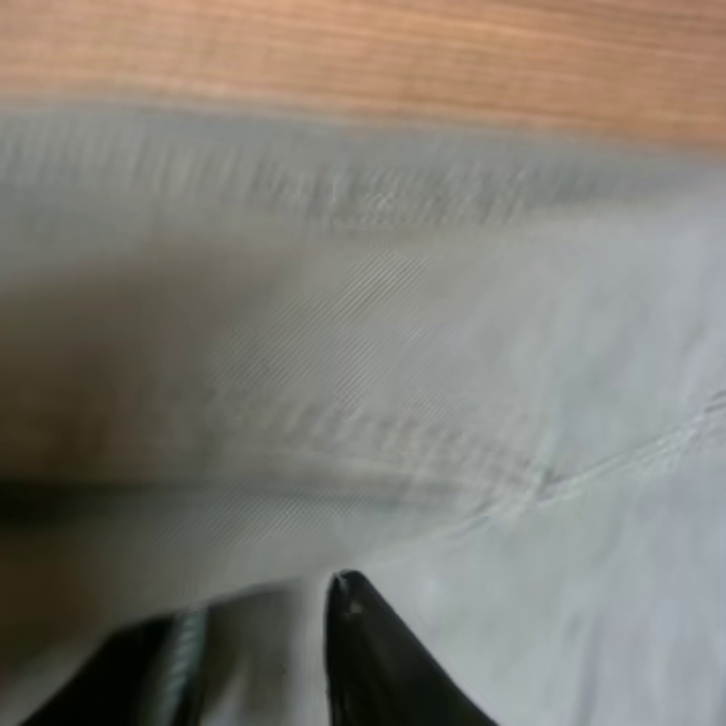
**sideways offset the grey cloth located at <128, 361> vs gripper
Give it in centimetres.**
To line the gripper up with the grey cloth located at <128, 361>, it needs to move 3.1 cm to the left.

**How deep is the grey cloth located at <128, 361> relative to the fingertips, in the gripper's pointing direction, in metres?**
The approach-axis offset between the TCP and the grey cloth located at <128, 361> is 0.061 m.

